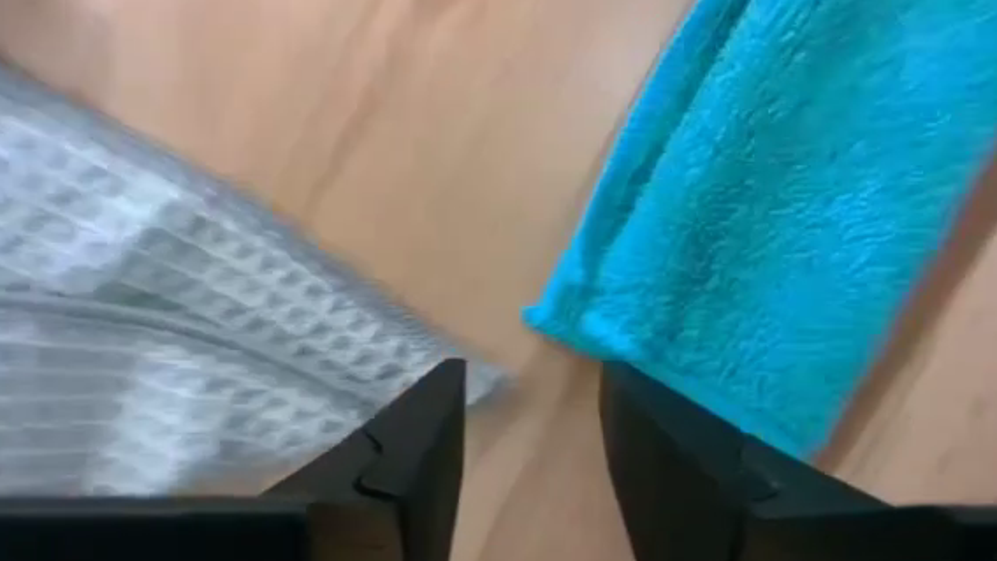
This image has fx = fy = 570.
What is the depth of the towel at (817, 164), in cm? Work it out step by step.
Real size: about 8.6 cm
Edge pixels: (656, 68), (941, 239)
Size in pixels = sqrt((941 - 656)^2 + (239 - 68)^2) = 332 px
Distance from the camera = focal length * real size / size in pixels = 570 * 8.6 / 332 = 14.8 cm
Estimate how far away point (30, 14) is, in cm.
14.3
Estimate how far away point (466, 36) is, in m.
0.15
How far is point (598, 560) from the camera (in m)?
0.17
